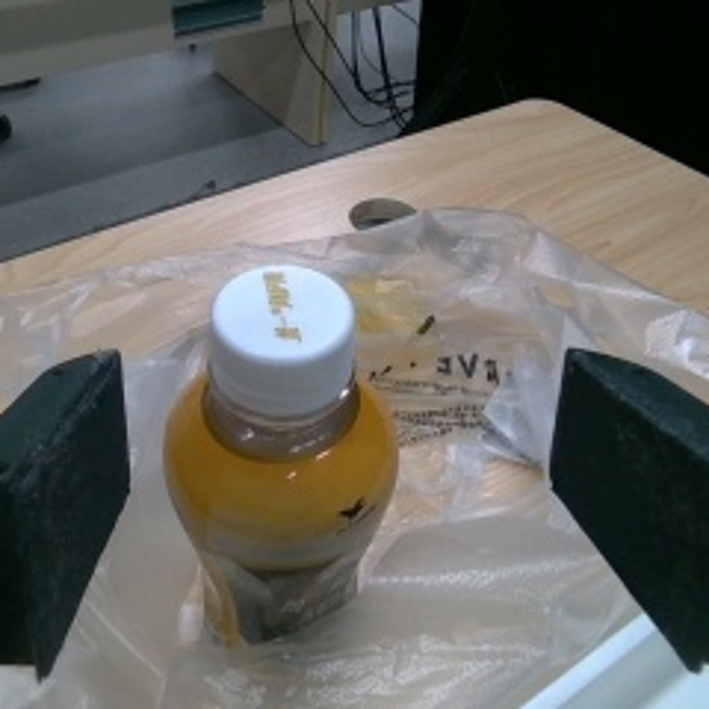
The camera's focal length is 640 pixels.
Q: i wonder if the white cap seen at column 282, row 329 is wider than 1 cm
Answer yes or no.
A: yes
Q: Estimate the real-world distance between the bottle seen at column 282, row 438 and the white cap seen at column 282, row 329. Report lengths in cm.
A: 2.5 cm
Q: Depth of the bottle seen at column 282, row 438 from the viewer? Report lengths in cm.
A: 13.7 cm
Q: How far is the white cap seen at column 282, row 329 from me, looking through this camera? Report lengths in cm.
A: 12.7 cm
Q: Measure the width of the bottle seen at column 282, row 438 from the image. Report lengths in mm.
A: 54 mm
